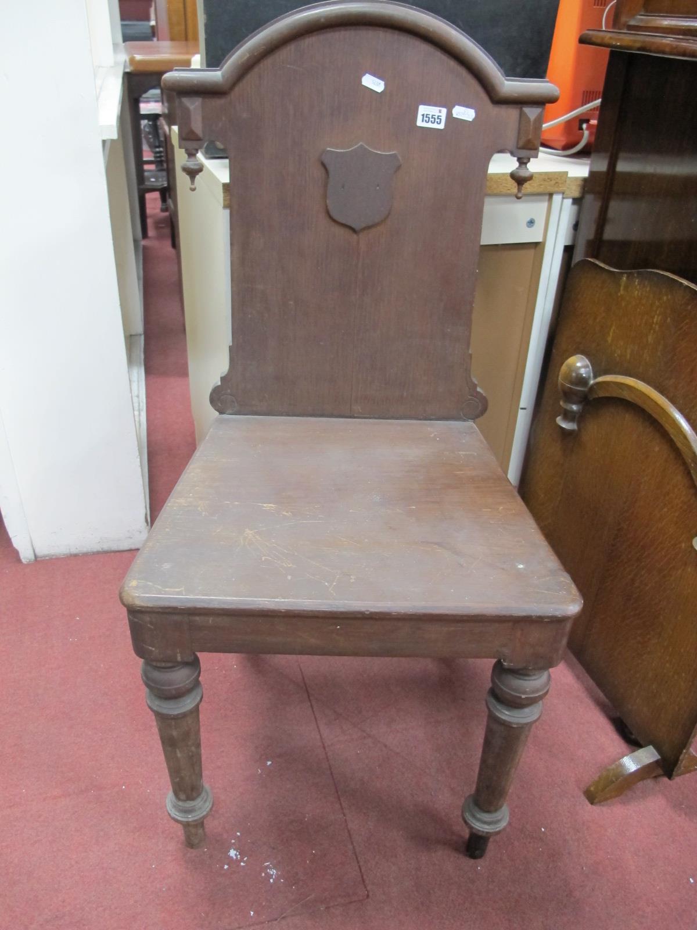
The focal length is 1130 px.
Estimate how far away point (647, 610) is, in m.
1.307
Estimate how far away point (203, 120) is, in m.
1.179
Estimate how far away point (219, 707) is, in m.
1.407
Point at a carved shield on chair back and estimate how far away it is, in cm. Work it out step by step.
Pixel: (360, 184)
Edge pixels: (356, 232), (362, 142)
Apparent span = √((362 − 356)² + (232 − 142)²) = 90 px
Physical span ≈ 9.6 cm
Distance from the camera = focal length × physical span / apparent span = 1130 × 9.6 / 90 = 120.5 cm
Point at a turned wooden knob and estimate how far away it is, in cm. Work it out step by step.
Pixel: (574, 390)
Edge pixels: (567, 432), (579, 356)
Apparent span = √((579 − 567)² + (432 − 356)²) = 77 px
Physical span ≈ 9.4 cm
Distance from the camera = focal length × physical span / apparent span = 1130 × 9.4 / 77 = 137.9 cm
